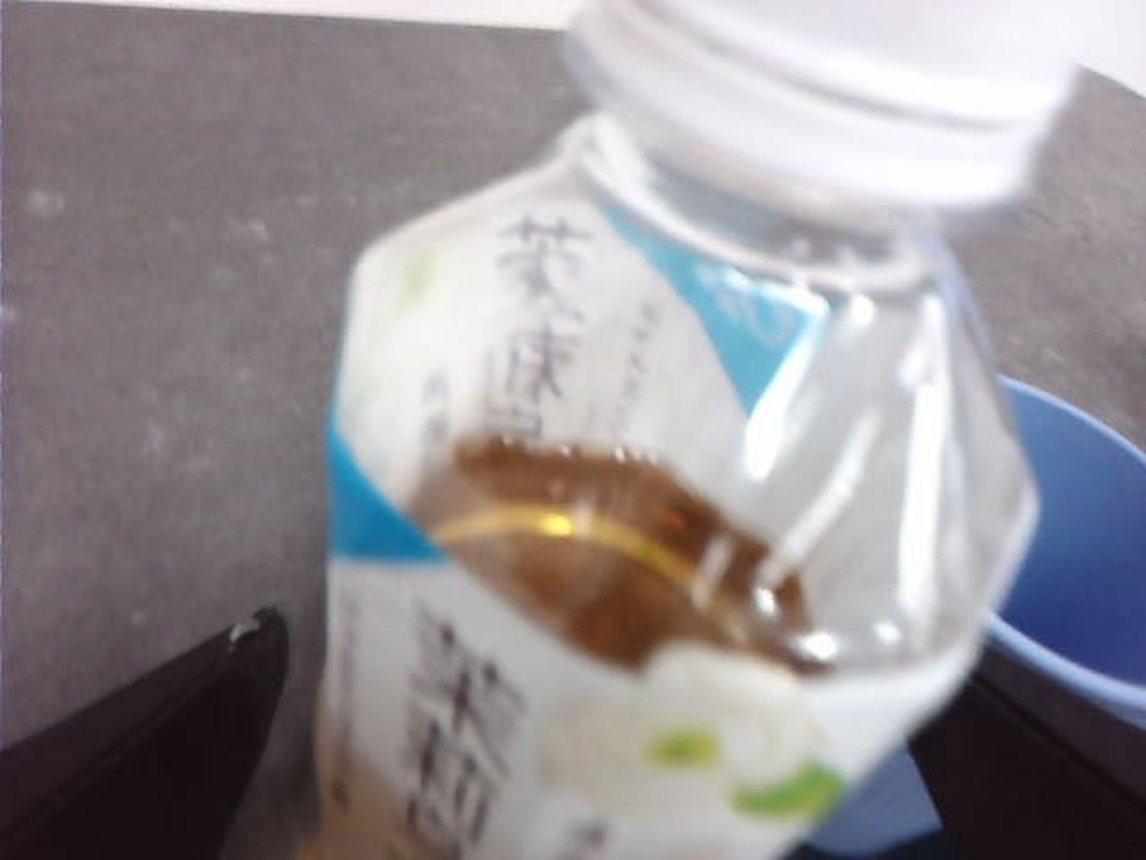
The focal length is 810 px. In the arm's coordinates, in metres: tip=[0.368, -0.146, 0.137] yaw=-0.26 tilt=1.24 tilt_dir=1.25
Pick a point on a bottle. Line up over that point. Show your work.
Bottle: at (683, 491)
Where the gripper would land: (593, 626)
Error right in the image ≈ 0.018 m
Error up in the image ≈ 0.036 m
Image right, in the arm's axes = (cos(yaw), sin(yaw)) = (cos(-0.26), sin(-0.26)) = (0.966, -0.257)
Image up, in the arm's axes = (-sin(yaw), cos(yaw)) = (0.257, 0.966)
Move = error right × image right + error up × image up = 0.018 × (0.966, -0.257) + 0.036 × (0.257, 0.966) = (0.027, 0.030) m
Target = tip + move = (0.368, -0.146) + (0.027, 0.030) = (0.395, -0.116) m
Length of the move = √(0.027² + 0.030²) = 0.040 m
Lined up to begin with (within 0.02 m)? 0.040 ≥ 0.02, so no
